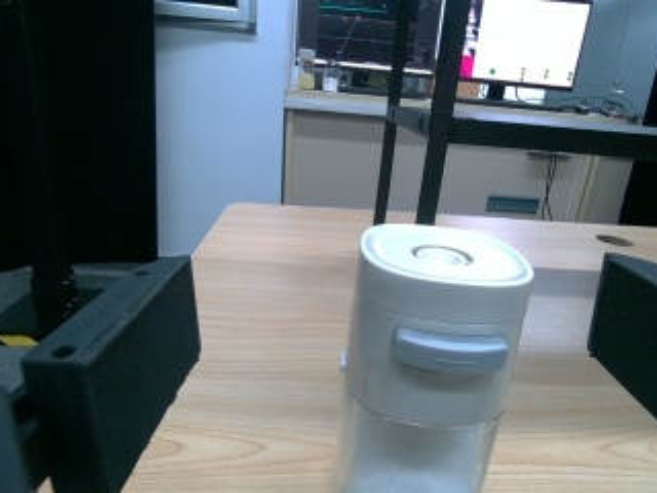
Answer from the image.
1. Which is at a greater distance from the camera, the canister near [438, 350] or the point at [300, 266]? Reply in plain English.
The point at [300, 266] is further away.
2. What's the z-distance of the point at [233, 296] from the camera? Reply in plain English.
It's roughly 14.2 inches from the lens.
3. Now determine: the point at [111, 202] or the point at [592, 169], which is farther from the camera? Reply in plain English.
I'd go with the point at [592, 169].
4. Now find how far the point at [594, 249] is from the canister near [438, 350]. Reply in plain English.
Estimated: 21.2 inches.
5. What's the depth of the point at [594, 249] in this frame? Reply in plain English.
I'd say 22.2 inches.
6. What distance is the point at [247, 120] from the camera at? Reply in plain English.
I'd estimate 64.6 inches.
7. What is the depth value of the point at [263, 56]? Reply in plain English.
About 62.0 inches from the camera.
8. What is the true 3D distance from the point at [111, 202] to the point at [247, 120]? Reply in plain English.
approx 21.5 inches
